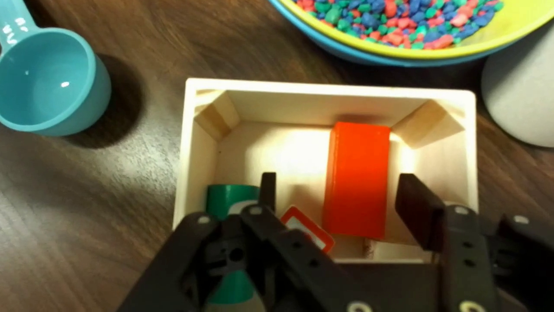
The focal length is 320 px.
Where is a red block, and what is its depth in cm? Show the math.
Pixel: (359, 177)
Edge pixels: (352, 235), (363, 124)
Apparent size = √((363 − 352)² + (235 − 124)²) = 112 px
Real size ≈ 6.0 cm
Distance from the camera = focal length × real size ÷ apparent size = 320 × 6.0 ÷ 112 = 17.1 cm
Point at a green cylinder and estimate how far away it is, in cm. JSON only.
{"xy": [231, 197], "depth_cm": 16.5}
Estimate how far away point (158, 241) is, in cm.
19.5
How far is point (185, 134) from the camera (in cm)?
14.2
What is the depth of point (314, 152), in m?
0.201
